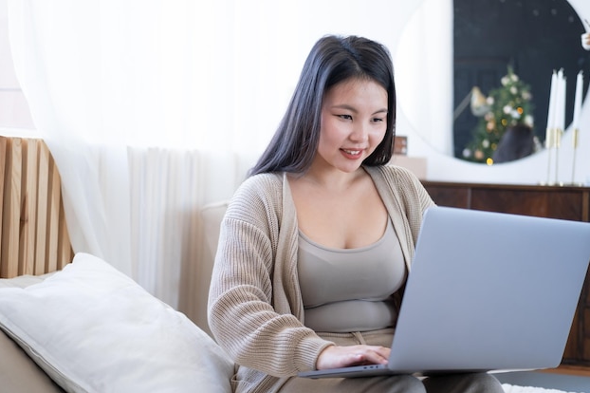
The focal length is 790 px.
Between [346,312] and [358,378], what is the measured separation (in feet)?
0.81

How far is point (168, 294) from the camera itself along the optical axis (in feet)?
8.14

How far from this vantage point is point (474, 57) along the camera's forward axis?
365 cm

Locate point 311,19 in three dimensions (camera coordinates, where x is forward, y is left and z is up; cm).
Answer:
(377, -8, 84)

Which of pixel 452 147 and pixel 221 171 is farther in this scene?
pixel 452 147

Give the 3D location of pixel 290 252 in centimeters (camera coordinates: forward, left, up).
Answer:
(160, 1, -11)

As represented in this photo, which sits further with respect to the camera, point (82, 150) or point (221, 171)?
point (221, 171)

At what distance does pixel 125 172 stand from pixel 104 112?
166 millimetres

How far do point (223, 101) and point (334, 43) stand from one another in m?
1.08

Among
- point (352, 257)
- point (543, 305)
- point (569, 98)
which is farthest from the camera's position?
point (569, 98)

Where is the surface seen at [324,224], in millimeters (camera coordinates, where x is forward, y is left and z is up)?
(1706, -64, -60)

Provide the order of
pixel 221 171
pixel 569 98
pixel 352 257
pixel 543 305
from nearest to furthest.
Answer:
pixel 543 305, pixel 352 257, pixel 221 171, pixel 569 98

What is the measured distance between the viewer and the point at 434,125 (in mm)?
3688

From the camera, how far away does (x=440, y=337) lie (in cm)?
118

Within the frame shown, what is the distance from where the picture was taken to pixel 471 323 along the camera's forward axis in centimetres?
121

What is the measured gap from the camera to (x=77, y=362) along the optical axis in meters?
1.42

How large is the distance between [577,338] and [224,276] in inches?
79.9

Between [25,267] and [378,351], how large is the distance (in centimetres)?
90

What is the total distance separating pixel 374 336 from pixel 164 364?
425 millimetres

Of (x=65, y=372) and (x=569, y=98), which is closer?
(x=65, y=372)

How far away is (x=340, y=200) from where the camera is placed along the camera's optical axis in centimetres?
177

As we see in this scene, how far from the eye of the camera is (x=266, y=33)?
3094 mm

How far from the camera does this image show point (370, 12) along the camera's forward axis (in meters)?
3.74
